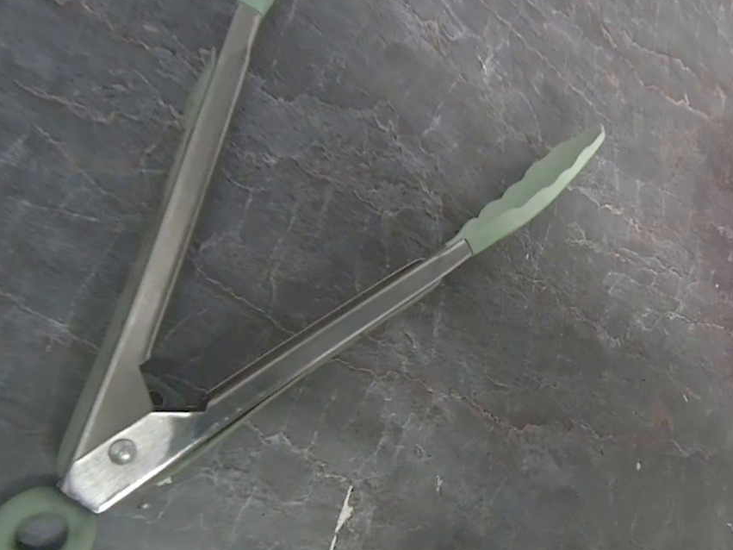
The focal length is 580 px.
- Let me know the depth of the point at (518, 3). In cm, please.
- 26.9 cm, roughly.
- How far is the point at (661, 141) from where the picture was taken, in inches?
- Somewhere near 12.0 in.
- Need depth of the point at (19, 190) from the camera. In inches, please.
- 7.3 in.
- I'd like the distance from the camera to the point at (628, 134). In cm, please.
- The depth is 29.5 cm.
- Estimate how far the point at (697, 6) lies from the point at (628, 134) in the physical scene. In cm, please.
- The distance is about 11.1 cm.
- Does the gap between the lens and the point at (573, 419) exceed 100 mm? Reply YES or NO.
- YES.
